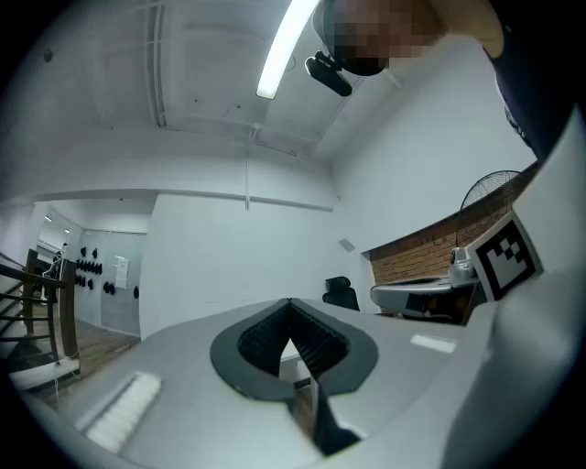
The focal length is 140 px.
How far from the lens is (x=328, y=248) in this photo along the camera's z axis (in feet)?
5.677

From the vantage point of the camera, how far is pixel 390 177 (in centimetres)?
137.5

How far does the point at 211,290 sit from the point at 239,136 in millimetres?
2010

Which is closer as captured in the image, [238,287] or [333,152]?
[238,287]

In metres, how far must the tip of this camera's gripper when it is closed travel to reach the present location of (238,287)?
1.210

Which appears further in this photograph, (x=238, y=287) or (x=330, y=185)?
(x=330, y=185)

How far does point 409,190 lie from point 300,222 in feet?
4.292

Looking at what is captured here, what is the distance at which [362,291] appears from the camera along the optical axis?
1556mm

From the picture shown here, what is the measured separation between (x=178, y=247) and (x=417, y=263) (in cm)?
236.5

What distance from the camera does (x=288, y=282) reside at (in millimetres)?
1360

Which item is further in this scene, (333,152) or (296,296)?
(333,152)

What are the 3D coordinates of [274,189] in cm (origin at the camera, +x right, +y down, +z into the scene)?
(-20.0, -54.1, 160.5)

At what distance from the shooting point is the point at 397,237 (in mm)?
1315

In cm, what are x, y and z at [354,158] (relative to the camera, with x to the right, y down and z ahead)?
(97.0, -114.4, 183.8)

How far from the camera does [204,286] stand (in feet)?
3.334

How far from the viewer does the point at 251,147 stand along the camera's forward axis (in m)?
1.682

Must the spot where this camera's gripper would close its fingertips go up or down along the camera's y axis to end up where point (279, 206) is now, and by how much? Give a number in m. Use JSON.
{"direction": "up", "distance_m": 0.382}

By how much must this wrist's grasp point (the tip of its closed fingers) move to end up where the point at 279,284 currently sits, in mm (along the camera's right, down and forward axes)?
(-118, 444, 1204)

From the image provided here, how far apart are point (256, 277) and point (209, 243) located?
0.539 m

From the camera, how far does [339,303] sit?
1366mm

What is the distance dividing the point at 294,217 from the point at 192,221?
109.7 centimetres

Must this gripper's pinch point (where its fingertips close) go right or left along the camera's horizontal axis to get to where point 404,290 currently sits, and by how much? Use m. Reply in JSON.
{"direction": "right", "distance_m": 0.117}

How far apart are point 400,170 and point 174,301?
8.475ft

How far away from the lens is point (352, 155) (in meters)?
1.874

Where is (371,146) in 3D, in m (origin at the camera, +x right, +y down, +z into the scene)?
(1.116, -1.225, 1.569)

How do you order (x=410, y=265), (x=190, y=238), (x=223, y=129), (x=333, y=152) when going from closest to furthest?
(x=190, y=238)
(x=410, y=265)
(x=223, y=129)
(x=333, y=152)

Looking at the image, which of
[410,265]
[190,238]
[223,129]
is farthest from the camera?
[223,129]
